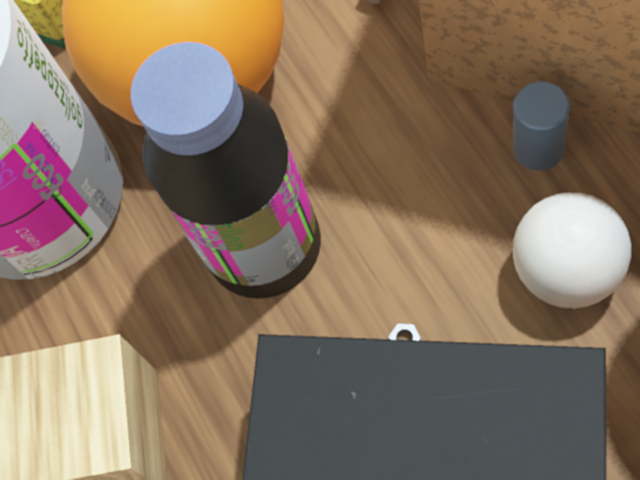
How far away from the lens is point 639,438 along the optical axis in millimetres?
390

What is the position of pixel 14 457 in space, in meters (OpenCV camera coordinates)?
(-0.099, 0.070, 0.373)

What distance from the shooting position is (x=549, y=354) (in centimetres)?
35.3

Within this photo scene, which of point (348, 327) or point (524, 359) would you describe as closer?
point (524, 359)

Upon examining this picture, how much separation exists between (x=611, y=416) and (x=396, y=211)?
4.26 inches

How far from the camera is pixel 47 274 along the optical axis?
1.440ft

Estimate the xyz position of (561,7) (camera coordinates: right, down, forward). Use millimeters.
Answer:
(79, -76, 375)

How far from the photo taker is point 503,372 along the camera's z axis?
353mm

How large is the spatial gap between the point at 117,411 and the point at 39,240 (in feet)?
0.253

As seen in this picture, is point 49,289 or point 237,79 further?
point 49,289

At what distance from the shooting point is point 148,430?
1.300 ft

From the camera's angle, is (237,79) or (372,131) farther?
(372,131)

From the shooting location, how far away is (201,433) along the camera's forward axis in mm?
413

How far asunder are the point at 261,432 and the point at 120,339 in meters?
0.061

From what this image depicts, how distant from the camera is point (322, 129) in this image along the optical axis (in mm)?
452

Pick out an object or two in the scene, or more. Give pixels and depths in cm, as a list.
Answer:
- cylinder (540, 125): 40.1 cm
- ball (571, 250): 37.8 cm

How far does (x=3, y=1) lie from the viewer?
0.350 meters

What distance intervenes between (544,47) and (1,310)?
0.740 ft
